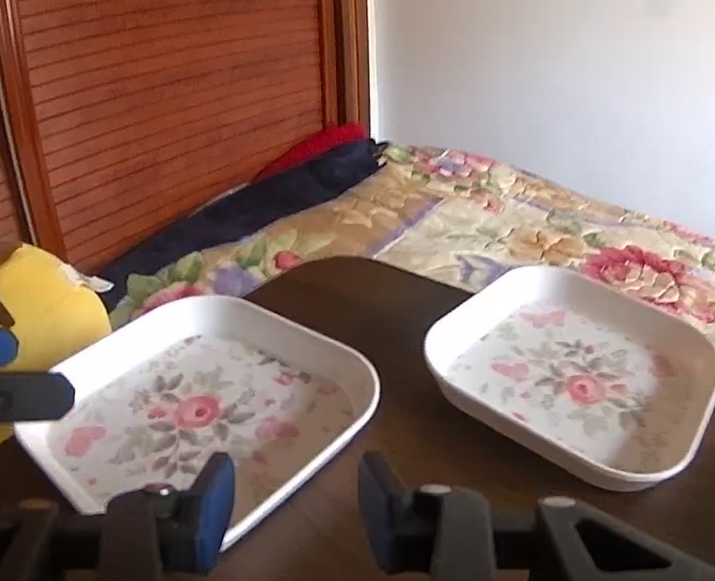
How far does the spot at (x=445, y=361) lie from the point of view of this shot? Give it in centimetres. About 27.4 centimetres.
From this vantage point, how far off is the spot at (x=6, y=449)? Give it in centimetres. About 22.7 centimetres.
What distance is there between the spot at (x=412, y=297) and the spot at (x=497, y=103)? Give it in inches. About 69.1 inches.
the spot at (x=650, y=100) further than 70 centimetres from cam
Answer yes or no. Yes.
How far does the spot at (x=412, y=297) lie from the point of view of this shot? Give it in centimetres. About 34.9 centimetres.
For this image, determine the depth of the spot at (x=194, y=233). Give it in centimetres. About 80.7 centimetres.
